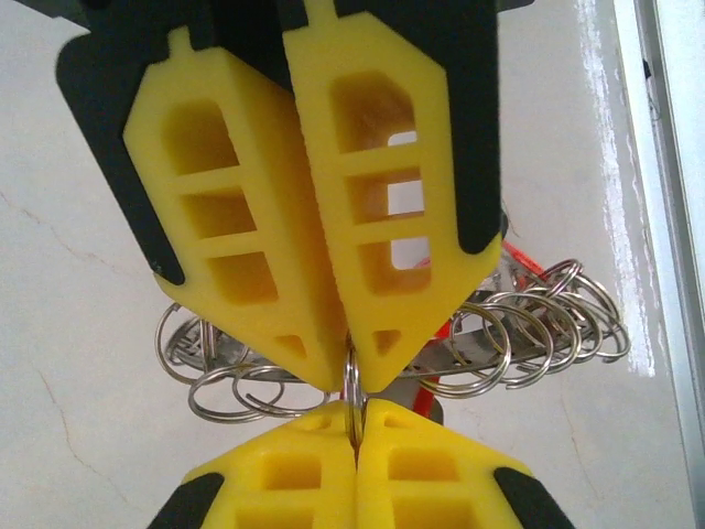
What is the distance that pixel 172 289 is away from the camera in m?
0.074

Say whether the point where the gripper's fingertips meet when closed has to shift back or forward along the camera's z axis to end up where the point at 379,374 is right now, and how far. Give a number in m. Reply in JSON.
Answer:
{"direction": "back", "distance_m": 0.017}

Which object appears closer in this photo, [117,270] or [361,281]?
[361,281]

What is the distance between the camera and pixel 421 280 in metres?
0.069

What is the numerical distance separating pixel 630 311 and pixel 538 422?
8.0 centimetres

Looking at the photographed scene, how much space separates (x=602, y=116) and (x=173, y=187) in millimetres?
233

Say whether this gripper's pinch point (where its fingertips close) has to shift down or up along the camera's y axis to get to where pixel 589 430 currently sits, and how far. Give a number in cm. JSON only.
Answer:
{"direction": "down", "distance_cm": 5.9}

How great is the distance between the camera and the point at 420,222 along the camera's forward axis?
2.42 inches

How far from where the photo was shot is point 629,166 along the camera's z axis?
224 millimetres

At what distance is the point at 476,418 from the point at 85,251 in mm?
288

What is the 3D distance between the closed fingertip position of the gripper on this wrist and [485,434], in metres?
0.191

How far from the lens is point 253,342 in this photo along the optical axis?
0.076 m

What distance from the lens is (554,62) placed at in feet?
0.742

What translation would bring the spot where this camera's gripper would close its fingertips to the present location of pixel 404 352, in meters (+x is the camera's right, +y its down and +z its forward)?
(0.007, -0.020, -0.021)

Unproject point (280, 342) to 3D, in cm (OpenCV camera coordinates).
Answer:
(-1.3, 1.4, 7.6)

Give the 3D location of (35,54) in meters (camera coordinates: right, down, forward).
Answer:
(-0.221, -0.146, 0.299)

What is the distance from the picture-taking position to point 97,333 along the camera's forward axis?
1.025 feet

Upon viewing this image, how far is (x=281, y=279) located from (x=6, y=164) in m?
0.354

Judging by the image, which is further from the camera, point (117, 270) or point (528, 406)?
point (117, 270)

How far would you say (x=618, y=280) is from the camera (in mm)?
230

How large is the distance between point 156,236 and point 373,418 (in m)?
0.050

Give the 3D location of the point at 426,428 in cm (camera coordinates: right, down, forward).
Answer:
(1.3, 2.9, 7.7)

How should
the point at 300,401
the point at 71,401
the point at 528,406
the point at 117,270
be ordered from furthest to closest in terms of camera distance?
the point at 71,401 → the point at 117,270 → the point at 300,401 → the point at 528,406

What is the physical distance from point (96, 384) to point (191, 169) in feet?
1.044

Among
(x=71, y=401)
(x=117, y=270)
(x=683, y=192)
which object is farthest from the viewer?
(x=71, y=401)

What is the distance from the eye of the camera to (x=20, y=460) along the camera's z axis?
0.343m
